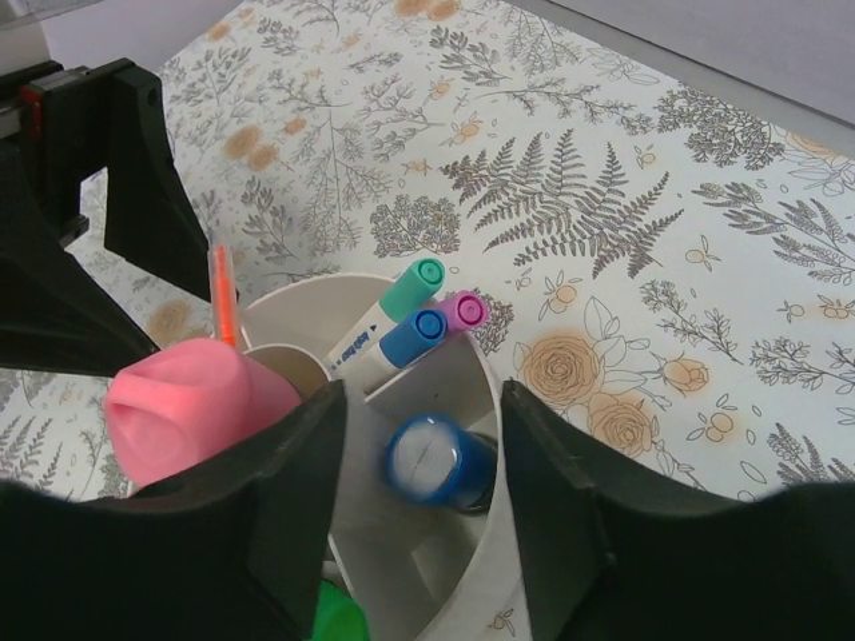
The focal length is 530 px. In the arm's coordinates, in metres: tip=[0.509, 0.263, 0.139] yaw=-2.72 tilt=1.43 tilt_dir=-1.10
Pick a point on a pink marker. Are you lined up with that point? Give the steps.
Pink marker: at (464, 310)
Going straight down, the gripper lands at: (457, 432)
Gap right in the image: about 0.013 m
Gap up in the image: about 0.024 m
Image right, in the arm's axes = (cos(yaw), sin(yaw)) = (cos(-2.72), sin(-2.72)) = (-0.912, -0.409)
Image up, in the arm's axes = (-sin(yaw), cos(yaw)) = (0.409, -0.912)
Move = gap right * image right + gap up * image up = 0.013 * (-0.912, -0.409) + 0.024 * (0.409, -0.912) = (-0.002, -0.027) m
Goal = tip + move = (0.509, 0.263) + (-0.002, -0.027) = (0.507, 0.236) m
Length of the move = sqrt((-0.002)^2 + (-0.027)^2) = 0.027 m
Lined up (within 0.02 m)? 0.027 >= 0.02, so no
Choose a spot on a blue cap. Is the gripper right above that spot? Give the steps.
Blue cap: at (422, 327)
Going straight down, the gripper lands at: (457, 432)
Gap right in the image: about 0.000 m
Gap up in the image: about 0.021 m
Image right, in the arm's axes = (cos(yaw), sin(yaw)) = (cos(-2.72), sin(-2.72)) = (-0.912, -0.409)
Image up, in the arm's axes = (-sin(yaw), cos(yaw)) = (0.409, -0.912)
Move = gap right * image right + gap up * image up = 0.000 * (-0.912, -0.409) + 0.021 * (0.409, -0.912) = (0.009, -0.019) m
Goal = tip + move = (0.509, 0.263) + (0.009, -0.019) = (0.518, 0.244) m
Length of the move = sqrt(0.009^2 + (-0.019)^2) = 0.021 m
Lined up (within 0.02 m)? 0.021 >= 0.02, so no
